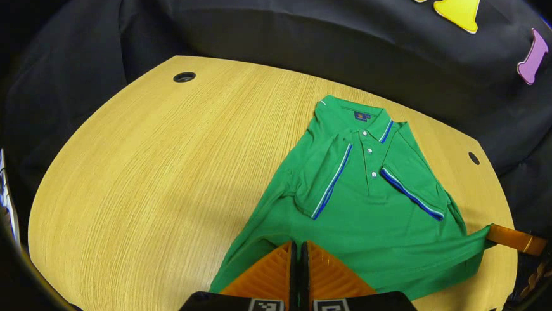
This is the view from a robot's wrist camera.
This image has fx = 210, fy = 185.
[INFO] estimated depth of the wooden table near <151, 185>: 231 millimetres
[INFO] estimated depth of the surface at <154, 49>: 495 millimetres
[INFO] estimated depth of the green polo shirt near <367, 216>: 232 millimetres
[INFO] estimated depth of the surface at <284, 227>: 214 millimetres
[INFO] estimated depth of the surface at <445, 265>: 169 millimetres
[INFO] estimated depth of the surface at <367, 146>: 321 millimetres
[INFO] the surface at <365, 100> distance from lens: 453 millimetres
